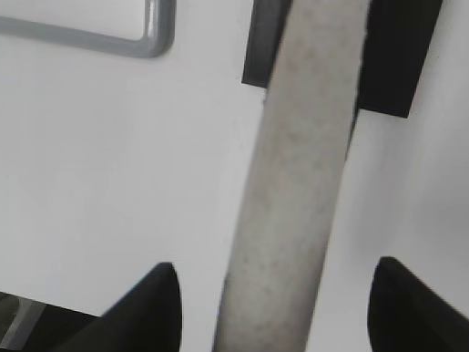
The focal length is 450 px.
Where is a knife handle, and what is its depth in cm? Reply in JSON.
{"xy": [296, 182], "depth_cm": 7.1}
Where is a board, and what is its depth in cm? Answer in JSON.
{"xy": [155, 41], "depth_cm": 20.1}
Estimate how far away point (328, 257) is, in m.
0.24
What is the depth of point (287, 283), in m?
0.08
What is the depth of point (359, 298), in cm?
24.4
